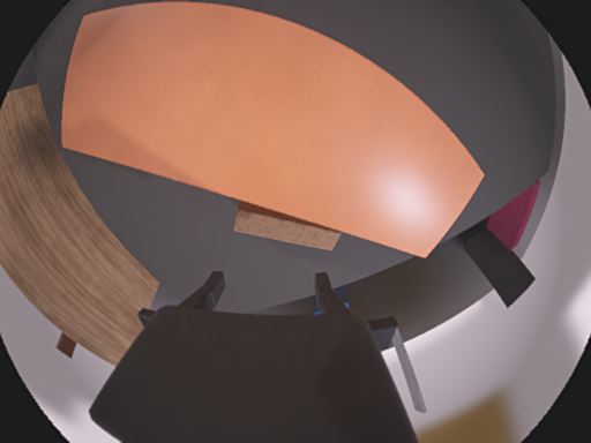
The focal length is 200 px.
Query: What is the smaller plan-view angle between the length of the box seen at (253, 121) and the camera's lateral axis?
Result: roughly 23°
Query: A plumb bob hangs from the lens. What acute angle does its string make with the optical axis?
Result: roughly 35°
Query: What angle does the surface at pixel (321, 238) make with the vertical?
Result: roughly 90°
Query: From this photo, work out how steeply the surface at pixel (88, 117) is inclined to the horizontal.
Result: roughly 0°
